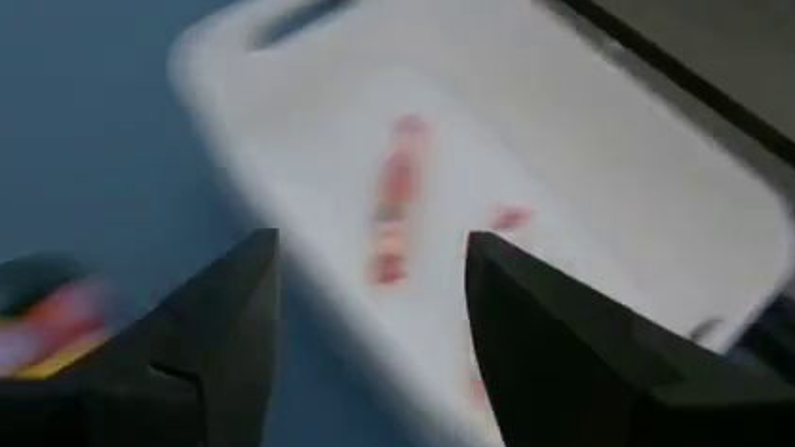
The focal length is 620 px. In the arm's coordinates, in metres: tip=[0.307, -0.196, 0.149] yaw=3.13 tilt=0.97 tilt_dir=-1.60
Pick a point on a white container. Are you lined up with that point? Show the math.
White container: pixel (662, 223)
Going straight down, the gripper lands at: (336, 425)
Offset right in the picture ≈ 0.129 m
Offset up in the picture ≈ 0.070 m
Picture right, in the arm's axes = (cos(yaw), sin(yaw)) = (cos(3.13), sin(3.13)) = (-1.000, 0.012)
Picture up, in the arm's axes = (-sin(yaw), cos(yaw)) = (-0.012, -1.000)
Move = offset right × picture right + offset up × picture up = 0.129 × (-1.000, 0.012) + 0.070 × (-0.012, -1.000) = (-0.130, -0.068) m
Goal = tip + move = (0.307, -0.196) + (-0.130, -0.068) = (0.177, -0.264) m
Distance to move = √((-0.130)² + (-0.068)²) = 0.147 m
Lined up (within 0.02 m)? 0.147 ≥ 0.02, so no
